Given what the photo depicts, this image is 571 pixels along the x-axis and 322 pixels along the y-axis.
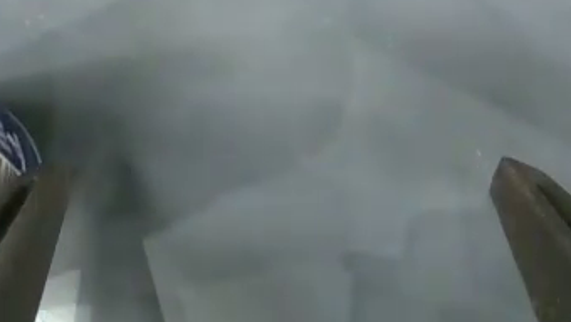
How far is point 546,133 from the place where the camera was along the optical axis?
0.536 ft

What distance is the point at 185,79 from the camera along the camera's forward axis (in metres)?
0.158

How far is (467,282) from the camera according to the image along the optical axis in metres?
0.142

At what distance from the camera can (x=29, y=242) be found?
97mm

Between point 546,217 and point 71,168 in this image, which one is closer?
point 546,217

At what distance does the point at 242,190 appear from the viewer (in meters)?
0.145

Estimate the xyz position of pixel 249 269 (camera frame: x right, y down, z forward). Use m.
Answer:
(-0.009, 0.027, 0.137)

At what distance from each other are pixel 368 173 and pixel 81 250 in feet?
0.258

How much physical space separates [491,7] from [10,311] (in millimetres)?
160

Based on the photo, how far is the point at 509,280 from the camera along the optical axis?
0.143 metres

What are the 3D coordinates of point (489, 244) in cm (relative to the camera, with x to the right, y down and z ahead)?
(5.2, 2.2, 14.7)

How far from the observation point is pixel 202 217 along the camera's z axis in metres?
0.141

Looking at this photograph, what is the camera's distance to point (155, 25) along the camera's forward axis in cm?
16.5

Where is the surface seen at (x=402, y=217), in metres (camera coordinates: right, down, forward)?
(0.030, 0.015, 0.147)

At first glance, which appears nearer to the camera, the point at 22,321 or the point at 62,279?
the point at 22,321

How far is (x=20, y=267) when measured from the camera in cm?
9.3

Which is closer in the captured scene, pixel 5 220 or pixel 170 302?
pixel 5 220

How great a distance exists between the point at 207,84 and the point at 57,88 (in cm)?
4.3

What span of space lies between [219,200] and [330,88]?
0.047 meters

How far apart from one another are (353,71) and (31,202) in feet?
0.325

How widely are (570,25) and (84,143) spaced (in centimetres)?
15.1

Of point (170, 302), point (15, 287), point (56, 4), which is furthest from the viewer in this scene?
point (56, 4)

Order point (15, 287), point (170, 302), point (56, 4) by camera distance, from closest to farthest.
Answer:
point (15, 287), point (170, 302), point (56, 4)
